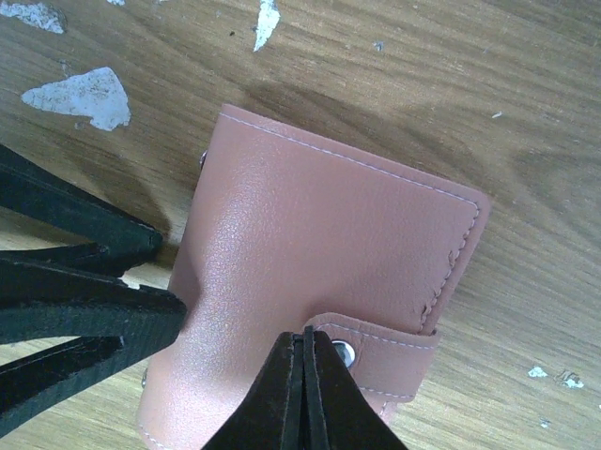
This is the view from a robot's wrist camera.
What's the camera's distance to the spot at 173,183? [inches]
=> The spot at 173,183 sits about 4.6 in away.
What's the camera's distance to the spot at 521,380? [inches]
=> The spot at 521,380 sits about 4.8 in away.
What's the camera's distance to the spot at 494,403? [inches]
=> The spot at 494,403 sits about 4.9 in away.
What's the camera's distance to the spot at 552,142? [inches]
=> The spot at 552,142 sits about 4.2 in away.
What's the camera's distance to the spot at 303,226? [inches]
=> The spot at 303,226 sits about 3.8 in away.
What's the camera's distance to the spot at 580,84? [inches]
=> The spot at 580,84 sits about 4.0 in away.
